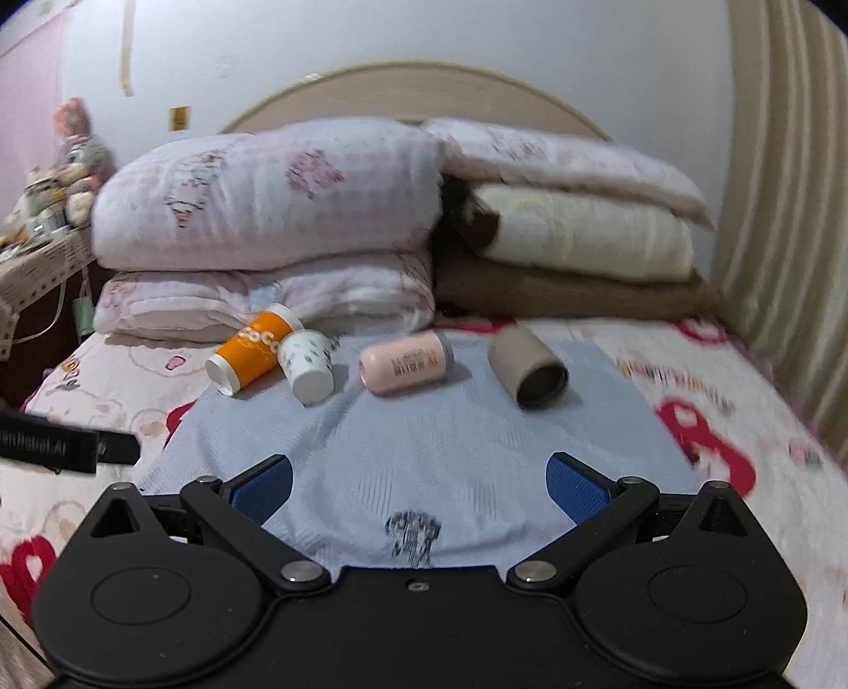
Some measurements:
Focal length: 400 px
[INFO] nearer item, the tan cup at (525, 367) vs the pale blue textured cloth: pale blue textured cloth
[INFO] estimated width of the pink bottle (cm): 6
[INFO] longest side of the pink bottle (cm): 12
[INFO] the tan cup at (525, 367) width (cm): 7
